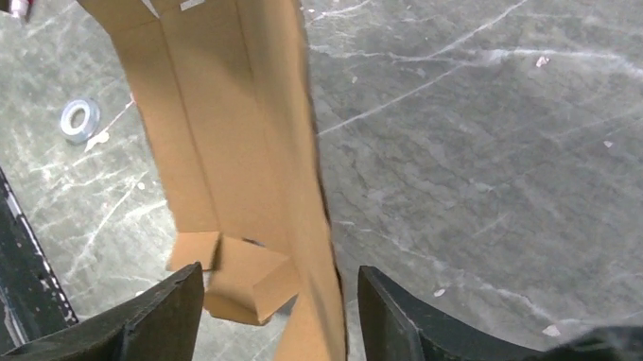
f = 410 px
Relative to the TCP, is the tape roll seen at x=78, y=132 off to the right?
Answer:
no
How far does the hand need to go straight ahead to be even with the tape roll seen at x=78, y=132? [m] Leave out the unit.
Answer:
0.274
